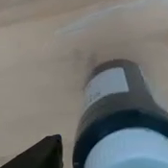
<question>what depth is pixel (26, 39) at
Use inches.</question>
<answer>6.5 in</answer>
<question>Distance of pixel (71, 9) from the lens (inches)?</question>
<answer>6.2 in</answer>
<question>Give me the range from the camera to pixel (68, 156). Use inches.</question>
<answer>7.1 in</answer>
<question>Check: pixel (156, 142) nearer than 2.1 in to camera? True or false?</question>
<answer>false</answer>
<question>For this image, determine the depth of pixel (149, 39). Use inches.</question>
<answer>6.3 in</answer>
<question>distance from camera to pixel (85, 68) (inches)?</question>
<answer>6.5 in</answer>
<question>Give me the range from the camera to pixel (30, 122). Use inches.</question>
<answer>7.0 in</answer>
